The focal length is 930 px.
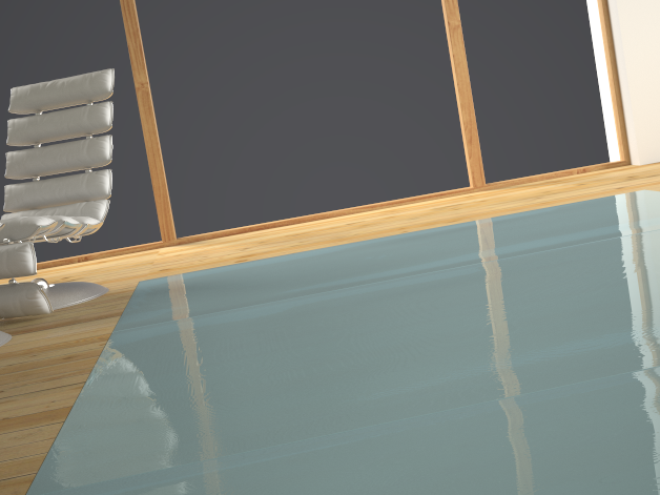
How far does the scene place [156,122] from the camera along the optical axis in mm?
5374

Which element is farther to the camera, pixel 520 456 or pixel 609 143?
pixel 609 143

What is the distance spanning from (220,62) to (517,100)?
71.3 inches

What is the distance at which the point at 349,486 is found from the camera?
1.51m

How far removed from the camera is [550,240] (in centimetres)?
348

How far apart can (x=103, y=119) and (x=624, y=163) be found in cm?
324

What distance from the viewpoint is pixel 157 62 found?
533 centimetres

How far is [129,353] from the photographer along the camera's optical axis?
2751 millimetres

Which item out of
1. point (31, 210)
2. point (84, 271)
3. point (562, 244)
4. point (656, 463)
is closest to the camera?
point (656, 463)

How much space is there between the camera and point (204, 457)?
176 cm

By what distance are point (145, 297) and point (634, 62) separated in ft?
11.2

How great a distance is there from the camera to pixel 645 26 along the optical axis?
551cm

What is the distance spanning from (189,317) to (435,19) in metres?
3.05

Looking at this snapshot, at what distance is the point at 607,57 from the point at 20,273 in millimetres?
3785

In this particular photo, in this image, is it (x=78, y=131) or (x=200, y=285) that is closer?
(x=200, y=285)

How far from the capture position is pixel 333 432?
1.77 metres

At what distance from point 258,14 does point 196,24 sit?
0.37m

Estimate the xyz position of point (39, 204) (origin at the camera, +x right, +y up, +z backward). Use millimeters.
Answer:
(-1309, 196, -4215)

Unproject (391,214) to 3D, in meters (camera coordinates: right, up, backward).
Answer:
(0.34, 0.18, -5.17)

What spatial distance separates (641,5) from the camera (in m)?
5.49

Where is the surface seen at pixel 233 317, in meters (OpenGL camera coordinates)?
(-0.31, -0.22, -3.02)

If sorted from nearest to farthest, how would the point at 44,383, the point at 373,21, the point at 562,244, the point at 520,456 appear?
the point at 520,456 < the point at 44,383 < the point at 562,244 < the point at 373,21

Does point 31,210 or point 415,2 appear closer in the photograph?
point 31,210
